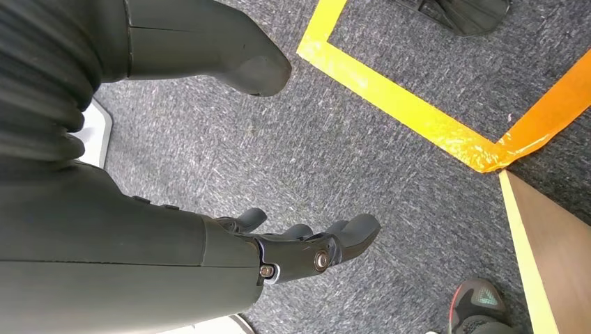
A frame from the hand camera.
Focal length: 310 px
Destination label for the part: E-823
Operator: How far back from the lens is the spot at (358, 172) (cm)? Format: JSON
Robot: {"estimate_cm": 72.6}
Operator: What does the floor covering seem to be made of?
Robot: Carpet
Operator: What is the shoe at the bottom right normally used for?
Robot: Wearing on a foot
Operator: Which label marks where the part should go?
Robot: The part should go to the place labelled E-823.
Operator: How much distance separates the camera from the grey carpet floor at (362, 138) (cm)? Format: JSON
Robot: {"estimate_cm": 70.1}
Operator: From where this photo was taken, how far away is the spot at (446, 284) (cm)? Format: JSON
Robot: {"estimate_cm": 66.6}
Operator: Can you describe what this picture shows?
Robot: A dark robotic hand with jointed fingers reaches over a grey carpet marked with yellow and orange tape, with a shoe and a tan panel near the lower right.
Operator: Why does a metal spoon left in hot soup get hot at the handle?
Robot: Heat travels along the metal from the soup to the handle by conduction.
